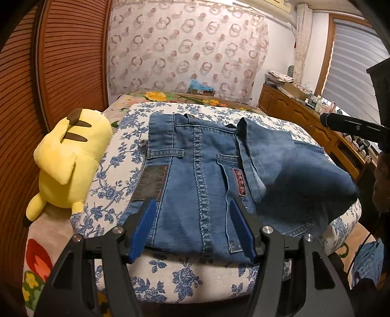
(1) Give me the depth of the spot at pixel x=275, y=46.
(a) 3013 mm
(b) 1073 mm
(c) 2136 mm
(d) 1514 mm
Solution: d
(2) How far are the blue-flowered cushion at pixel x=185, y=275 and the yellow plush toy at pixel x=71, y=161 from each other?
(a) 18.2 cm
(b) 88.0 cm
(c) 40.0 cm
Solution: c
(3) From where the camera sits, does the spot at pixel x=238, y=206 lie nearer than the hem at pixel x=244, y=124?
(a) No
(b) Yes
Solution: b
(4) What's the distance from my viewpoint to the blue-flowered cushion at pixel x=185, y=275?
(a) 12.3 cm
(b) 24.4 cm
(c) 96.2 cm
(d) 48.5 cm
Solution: a
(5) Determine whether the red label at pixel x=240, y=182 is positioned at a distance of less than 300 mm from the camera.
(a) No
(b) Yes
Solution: b
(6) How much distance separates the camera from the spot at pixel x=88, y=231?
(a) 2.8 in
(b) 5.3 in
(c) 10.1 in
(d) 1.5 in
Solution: b
